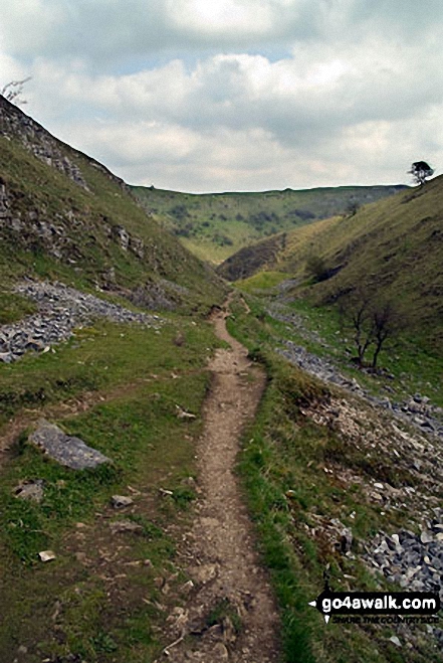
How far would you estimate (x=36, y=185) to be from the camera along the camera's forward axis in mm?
47875

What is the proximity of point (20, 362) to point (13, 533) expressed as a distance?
11.7m

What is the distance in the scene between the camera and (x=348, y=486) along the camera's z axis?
17.9 metres

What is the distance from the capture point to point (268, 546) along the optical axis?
11.1 m

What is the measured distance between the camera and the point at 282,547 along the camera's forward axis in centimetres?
1100

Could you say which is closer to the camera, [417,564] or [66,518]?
[66,518]

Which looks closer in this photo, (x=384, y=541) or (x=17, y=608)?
(x=17, y=608)

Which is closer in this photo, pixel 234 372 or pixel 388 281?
pixel 234 372

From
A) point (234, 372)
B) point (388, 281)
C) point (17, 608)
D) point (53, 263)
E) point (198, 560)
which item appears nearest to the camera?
point (17, 608)

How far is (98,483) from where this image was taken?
511 inches

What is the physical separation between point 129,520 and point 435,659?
795cm

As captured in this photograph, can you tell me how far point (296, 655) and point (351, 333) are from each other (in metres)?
52.1

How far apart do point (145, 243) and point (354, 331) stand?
30.4m

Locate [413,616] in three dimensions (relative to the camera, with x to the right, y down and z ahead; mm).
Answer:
(4945, 7327, 11352)

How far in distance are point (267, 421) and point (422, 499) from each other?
723cm

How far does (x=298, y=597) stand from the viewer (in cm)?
955

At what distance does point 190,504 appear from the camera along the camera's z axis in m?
12.9

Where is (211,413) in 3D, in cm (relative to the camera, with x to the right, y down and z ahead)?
(-48, 390, 2088)

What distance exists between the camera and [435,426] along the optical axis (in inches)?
1115

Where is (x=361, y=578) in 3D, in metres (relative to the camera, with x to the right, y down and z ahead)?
(3.85, 6.81, 12.14)

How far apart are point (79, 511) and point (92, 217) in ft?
147

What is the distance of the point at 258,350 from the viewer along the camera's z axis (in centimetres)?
3136

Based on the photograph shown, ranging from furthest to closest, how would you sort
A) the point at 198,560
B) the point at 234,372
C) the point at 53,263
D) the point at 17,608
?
the point at 53,263
the point at 234,372
the point at 198,560
the point at 17,608
